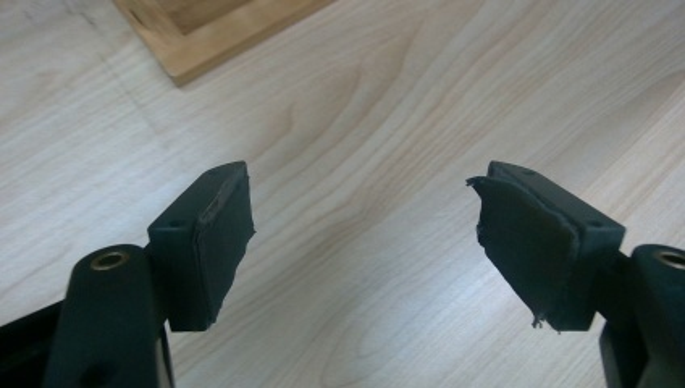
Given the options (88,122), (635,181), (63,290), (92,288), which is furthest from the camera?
(635,181)

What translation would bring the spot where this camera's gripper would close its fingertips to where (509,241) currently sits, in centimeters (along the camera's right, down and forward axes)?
(3.9, 1.7, -1.6)

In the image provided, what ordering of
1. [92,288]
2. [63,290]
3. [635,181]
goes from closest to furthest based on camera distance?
[92,288] < [63,290] < [635,181]

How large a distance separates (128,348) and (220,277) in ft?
0.103

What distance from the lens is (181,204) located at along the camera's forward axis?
0.080m

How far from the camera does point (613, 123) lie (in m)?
0.228

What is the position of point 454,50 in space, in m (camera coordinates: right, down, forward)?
(0.074, -0.095, 0.231)

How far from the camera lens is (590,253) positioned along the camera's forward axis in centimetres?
7.1

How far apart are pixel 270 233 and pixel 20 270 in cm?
11.9

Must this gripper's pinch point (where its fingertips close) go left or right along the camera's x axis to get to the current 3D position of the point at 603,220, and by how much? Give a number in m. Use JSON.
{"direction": "right", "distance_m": 0.050}

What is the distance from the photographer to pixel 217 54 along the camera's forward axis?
200 millimetres

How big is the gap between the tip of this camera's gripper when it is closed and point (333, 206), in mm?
86

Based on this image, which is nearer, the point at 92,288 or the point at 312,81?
the point at 92,288

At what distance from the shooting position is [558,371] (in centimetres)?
18.0

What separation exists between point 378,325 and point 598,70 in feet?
0.749

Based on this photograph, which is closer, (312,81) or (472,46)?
(312,81)

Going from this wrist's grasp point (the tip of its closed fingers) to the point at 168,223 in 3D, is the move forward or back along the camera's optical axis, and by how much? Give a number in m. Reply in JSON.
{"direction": "back", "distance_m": 0.036}

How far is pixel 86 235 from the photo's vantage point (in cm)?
17.4

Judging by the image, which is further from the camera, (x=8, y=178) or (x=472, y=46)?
(x=472, y=46)

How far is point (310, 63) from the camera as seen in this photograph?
216mm

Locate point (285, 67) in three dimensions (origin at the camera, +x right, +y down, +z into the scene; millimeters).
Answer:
(-35, -78, 214)

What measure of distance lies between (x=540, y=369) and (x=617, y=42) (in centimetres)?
23.1

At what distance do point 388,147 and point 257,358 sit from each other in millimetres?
131

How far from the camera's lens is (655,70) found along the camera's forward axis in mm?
246

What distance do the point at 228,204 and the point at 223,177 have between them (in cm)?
1.2

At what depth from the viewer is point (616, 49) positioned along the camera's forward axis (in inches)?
9.73

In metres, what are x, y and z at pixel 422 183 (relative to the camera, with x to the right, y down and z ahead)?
(0.046, -0.006, 0.202)
